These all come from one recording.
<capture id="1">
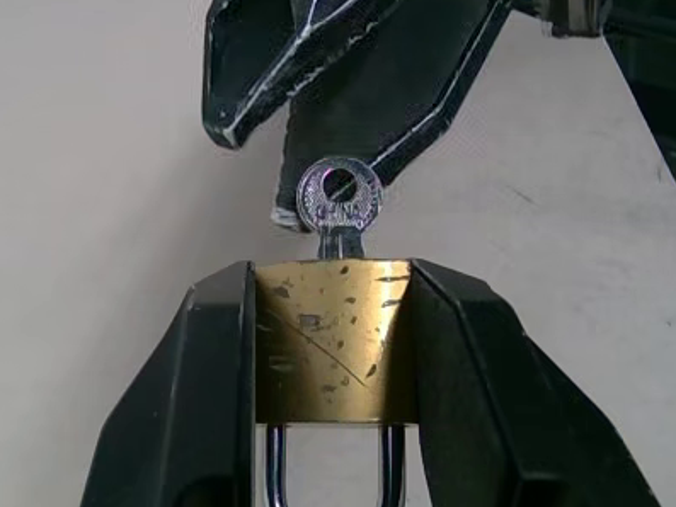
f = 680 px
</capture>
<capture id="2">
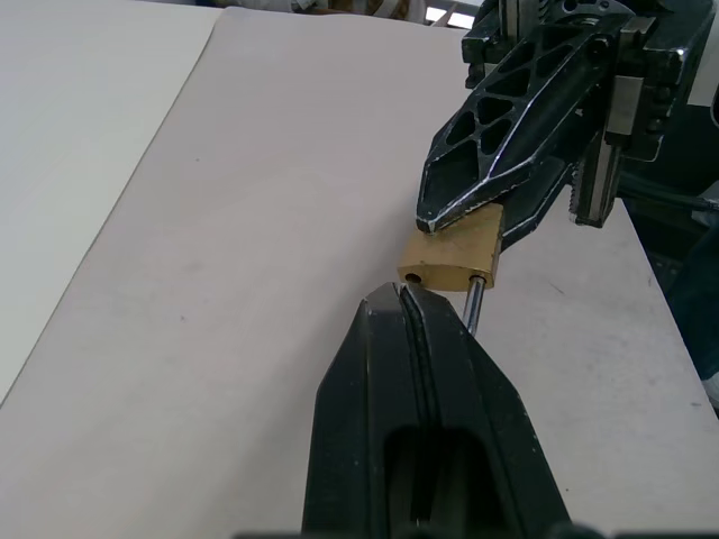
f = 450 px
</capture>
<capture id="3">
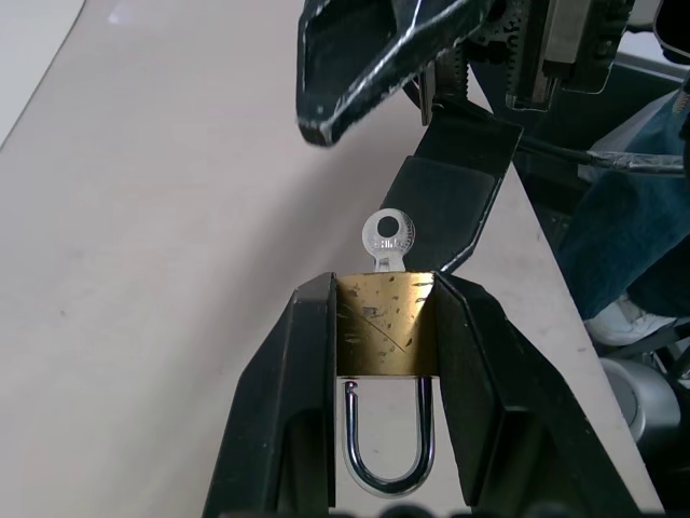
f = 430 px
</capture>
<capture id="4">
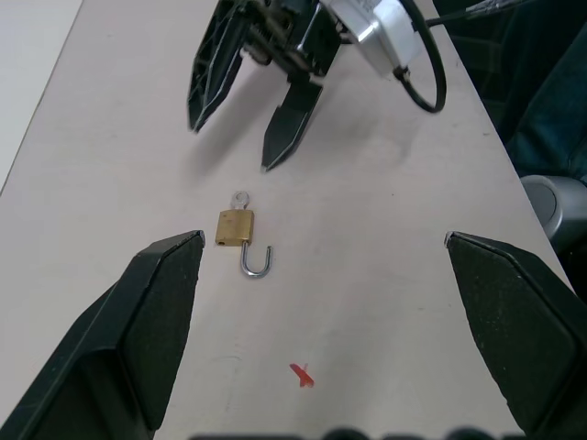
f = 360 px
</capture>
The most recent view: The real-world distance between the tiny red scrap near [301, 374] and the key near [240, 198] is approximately 4.7in.
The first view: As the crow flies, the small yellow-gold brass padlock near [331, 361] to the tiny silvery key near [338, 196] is 1.2in.
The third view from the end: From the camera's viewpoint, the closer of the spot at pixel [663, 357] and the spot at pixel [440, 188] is the spot at pixel [440, 188].
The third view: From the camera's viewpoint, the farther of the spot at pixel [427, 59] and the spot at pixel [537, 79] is the spot at pixel [537, 79].
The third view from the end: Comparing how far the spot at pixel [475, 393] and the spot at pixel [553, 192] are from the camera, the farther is the spot at pixel [553, 192].
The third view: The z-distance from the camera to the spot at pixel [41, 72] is 14.8in.
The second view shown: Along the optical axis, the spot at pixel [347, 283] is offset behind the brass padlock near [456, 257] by 6.8in.
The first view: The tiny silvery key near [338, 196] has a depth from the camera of 4.4in.
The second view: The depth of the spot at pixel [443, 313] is 3.0in.
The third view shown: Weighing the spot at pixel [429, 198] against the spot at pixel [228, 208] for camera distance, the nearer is the spot at pixel [429, 198].
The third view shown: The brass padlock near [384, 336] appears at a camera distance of 3.7in.
